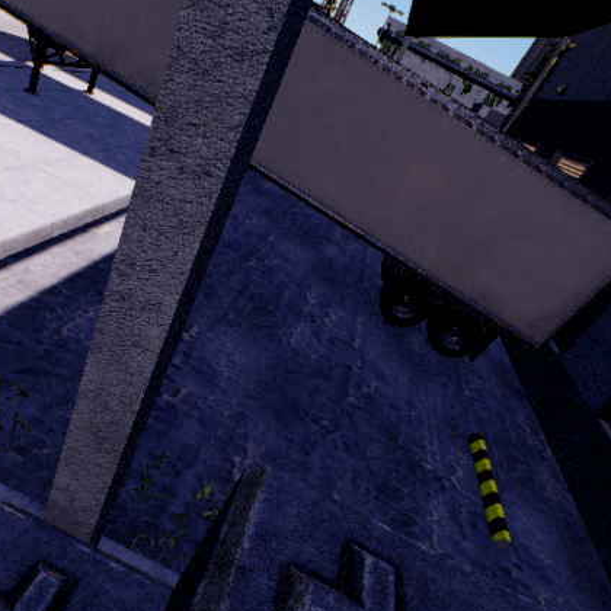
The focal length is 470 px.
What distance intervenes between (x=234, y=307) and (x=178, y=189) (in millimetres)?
6139

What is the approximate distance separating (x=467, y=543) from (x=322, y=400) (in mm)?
2535

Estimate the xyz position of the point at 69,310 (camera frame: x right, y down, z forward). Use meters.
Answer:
(-2.86, 0.07, 5.38)

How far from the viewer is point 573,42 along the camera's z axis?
2008 centimetres

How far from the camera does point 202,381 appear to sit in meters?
5.62

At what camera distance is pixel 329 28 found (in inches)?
330

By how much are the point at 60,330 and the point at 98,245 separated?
2.21 m

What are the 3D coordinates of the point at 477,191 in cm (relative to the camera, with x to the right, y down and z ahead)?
(310, -205, 904)

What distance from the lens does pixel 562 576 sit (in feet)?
20.6

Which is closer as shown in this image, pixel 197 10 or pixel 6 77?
pixel 197 10

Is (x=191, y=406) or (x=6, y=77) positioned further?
(x=6, y=77)

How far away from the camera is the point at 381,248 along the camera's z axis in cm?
967

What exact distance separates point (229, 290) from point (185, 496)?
4199 millimetres

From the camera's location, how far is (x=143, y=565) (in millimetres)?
3022

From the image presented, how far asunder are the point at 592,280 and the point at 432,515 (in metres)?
5.98

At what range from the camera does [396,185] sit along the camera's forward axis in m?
9.20

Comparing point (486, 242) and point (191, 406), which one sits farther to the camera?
point (486, 242)

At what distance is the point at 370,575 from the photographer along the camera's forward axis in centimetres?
139

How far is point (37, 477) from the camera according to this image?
3571 millimetres

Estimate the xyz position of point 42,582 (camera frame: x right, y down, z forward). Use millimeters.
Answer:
(-1109, 1170, 1789)

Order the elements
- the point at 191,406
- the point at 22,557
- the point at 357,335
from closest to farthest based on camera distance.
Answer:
the point at 22,557
the point at 191,406
the point at 357,335

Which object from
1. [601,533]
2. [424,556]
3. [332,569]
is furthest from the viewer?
[601,533]

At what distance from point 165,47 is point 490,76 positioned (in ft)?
213
